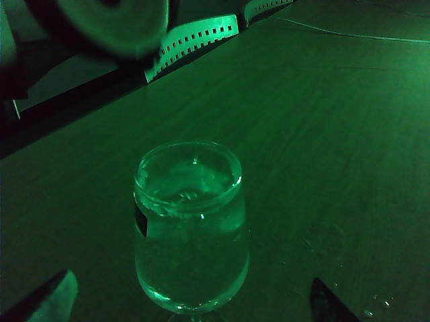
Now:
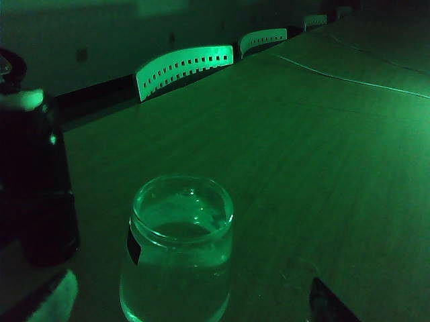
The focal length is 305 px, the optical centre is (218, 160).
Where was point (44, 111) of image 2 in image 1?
moved
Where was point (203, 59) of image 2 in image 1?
[207, 32]
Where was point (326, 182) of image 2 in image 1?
[345, 144]
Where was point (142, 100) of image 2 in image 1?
[148, 82]
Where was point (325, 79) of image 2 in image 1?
[337, 38]
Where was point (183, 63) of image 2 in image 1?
[186, 39]
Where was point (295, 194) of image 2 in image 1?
[313, 160]
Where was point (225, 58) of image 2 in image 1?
[229, 28]
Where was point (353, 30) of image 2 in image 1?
out of view
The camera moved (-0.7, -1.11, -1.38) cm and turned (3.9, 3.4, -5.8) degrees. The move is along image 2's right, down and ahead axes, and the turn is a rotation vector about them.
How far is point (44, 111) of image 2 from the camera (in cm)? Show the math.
In image 1: it moved, so can't triangulate
Estimated depth ≈ 27.2 cm
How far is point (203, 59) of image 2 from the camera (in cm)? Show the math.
In image 1: (207, 32)
Lens distortion: small
Corrected for the turn = (207, 32) rotated by (-3.9, -3.4, 5.8) degrees = (201, 54)
Parallax in y = 54 - 59 = -5 px, too small to triangulate
Estimated depth ≈ 109.8 cm
